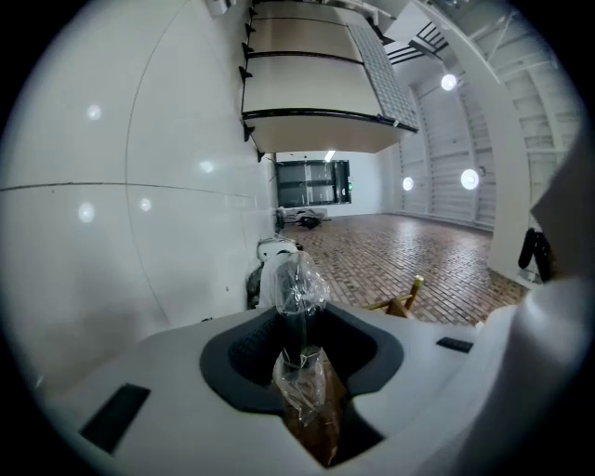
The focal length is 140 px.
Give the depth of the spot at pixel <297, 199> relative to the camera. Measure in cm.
I'd estimate 567.9cm.

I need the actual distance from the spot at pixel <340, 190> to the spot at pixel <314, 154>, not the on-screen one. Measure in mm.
Close to 1796mm.

